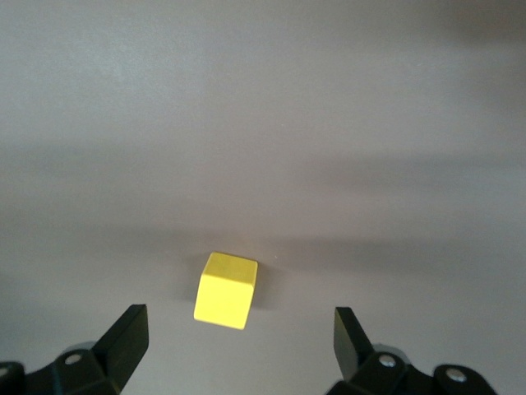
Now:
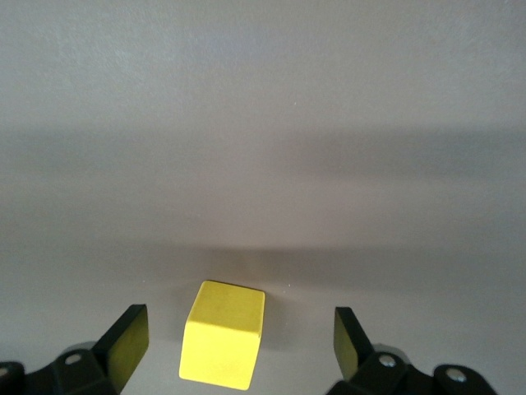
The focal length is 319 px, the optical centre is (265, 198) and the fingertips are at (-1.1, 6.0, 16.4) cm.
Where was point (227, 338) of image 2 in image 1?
[230, 288]
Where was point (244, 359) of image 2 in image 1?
[241, 304]
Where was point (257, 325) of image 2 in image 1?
[251, 280]
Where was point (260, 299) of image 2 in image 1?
[254, 265]
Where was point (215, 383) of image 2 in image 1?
[220, 323]
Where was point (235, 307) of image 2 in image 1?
[235, 268]
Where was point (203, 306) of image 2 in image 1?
[213, 266]
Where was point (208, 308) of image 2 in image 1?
[216, 268]
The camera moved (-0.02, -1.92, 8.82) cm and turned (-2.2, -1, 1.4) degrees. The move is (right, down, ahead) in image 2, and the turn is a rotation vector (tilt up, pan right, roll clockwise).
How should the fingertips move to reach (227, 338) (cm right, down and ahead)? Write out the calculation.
Match in image 1: (230, 288)
Lens distortion: small
With the camera's turn undone = (230, 288) rotated by (2.2, 1, -1.4) degrees = (238, 276)
Shift in y = 276 - 338 = -62 px
Pixels from centre = 276 - 198 = 78 px
Depth = (focal length · move down - pixels from centre · move ahead) / shift = (319 · (-1.92) - 78 · 8.82) / (-62) = (-612.48 - 687.96) / (-62) = -1300.44 / (-62) = 21.0 cm
Right of the camera = (x - centre x) · depth / focal length = (227 - 265) · 21.0 / 319 = -2.5 cm
Down from the camera = (y - centre y) · depth / focal length = (338 - 198) · 21.0 / 319 = 9.2 cm
From the fingertips = (right, down, depth) - fingertips = (-2.5, 9.2, 21.0) - (-1.1, 6.0, 16.4) = (-1.4, 3.2, 4.6) cm
If I closed now, would that point be between the fingertips? no
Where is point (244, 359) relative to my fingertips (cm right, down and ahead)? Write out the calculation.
Match in image 1: (241, 304)
Lens distortion: small
With the camera's turn undone = (241, 304) rotated by (2.2, 1, -1.4) degrees = (249, 291)
Shift in y = 291 - 359 = -68 px
Pixels from centre = 291 - 198 = 93 px
Depth = (focal length · move down - pixels from centre · move ahead) / shift = (319 · (-1.92) - 93 · 8.82) / (-68) = (-612.48 - 820.26) / (-68) = -1432.74 / (-68) = 21.1 cm
Right of the camera = (x - centre x) · depth / focal length = (244 - 265) · 21.1 / 319 = -1.4 cm
Down from the camera = (y - centre y) · depth / focal length = (359 - 198) · 21.1 / 319 = 10.6 cm
From the fingertips = (right, down, depth) - fingertips = (-1.4, 10.6, 21.1) - (-1.1, 6.0, 16.4) = (-0.3, 4.6, 4.7) cm
If I closed now, would that point be between the fingertips? no
